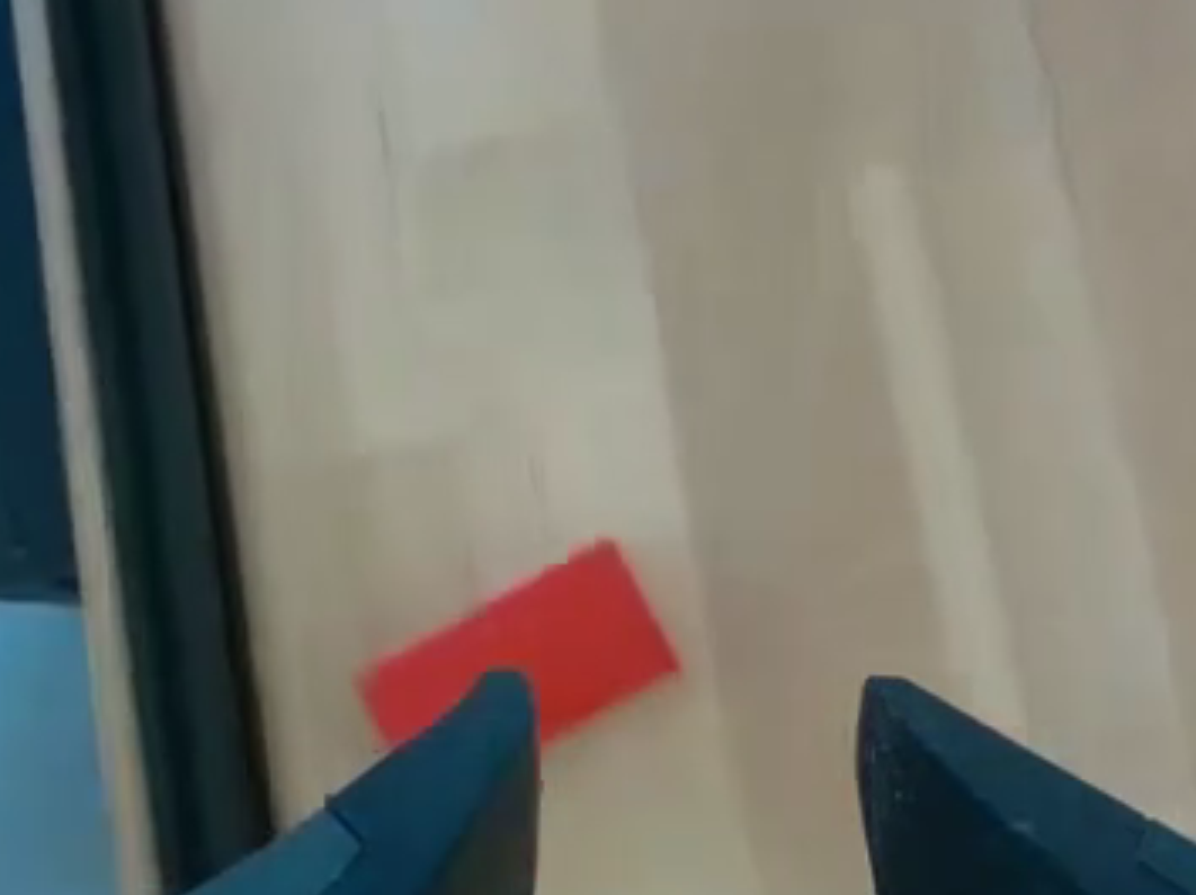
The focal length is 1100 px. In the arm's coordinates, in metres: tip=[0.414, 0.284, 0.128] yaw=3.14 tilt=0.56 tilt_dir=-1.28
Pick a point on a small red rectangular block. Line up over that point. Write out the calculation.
Small red rectangular block: at (569, 629)
Where the gripper would land: (763, 737)
Gap right in the image ≈ -0.038 m
Gap up in the image ≈ 0.022 m
Image right, in the arm's axes = (cos(yaw), sin(yaw)) = (cos(3.14), sin(3.14)) = (-1.000, 0.002)
Image up, in the arm's axes = (-sin(yaw), cos(yaw)) = (-0.002, -1.000)
Move = gap right * image right + gap up * image up = -0.038 * (-1.000, 0.002) + 0.022 * (-0.002, -1.000) = (0.038, -0.022) m
Target = tip + move = (0.414, 0.284) + (0.038, -0.022) = (0.452, 0.262) m
Length of the move = sqrt(0.038^2 + (-0.022)^2) = 0.044 m
Lined up already (within 0.02 m)? 0.044 >= 0.02, so no
